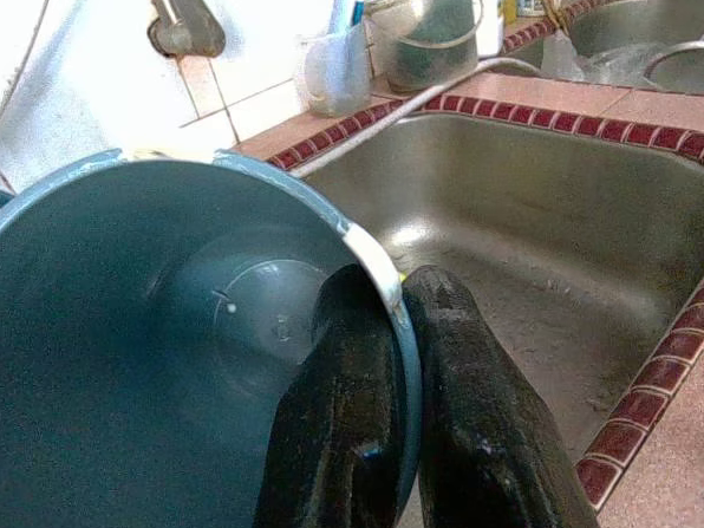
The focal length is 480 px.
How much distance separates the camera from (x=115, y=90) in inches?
15.35

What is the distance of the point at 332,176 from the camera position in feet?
1.472

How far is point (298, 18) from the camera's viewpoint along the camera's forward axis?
1.569ft

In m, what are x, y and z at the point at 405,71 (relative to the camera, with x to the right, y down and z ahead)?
(0.054, -0.195, 0.478)

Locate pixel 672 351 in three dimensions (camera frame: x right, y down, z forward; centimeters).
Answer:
(13.9, 3.8, 20.3)

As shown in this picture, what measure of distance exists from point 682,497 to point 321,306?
15.4 centimetres

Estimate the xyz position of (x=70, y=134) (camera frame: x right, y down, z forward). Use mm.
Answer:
(-224, -103, 379)

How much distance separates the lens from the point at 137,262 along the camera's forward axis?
12.2cm

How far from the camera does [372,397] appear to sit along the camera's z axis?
6.1 cm

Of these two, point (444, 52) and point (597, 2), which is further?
point (597, 2)

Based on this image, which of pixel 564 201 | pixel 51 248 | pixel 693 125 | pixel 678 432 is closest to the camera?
pixel 51 248

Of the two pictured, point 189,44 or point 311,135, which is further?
point 311,135

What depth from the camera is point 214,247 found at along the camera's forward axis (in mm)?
138

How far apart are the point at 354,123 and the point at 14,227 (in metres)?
0.426

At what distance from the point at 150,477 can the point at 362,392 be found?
79 mm

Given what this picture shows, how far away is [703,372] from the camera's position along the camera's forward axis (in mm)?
190

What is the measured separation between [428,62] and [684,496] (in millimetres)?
418

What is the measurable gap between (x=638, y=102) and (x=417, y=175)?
0.209 metres

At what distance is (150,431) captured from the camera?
0.409 ft

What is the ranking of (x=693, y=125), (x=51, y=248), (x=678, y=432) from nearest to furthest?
(x=51, y=248) → (x=678, y=432) → (x=693, y=125)

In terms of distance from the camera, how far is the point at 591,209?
41.1 centimetres

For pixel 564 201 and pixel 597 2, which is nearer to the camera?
pixel 564 201

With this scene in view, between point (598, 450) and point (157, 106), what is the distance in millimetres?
413
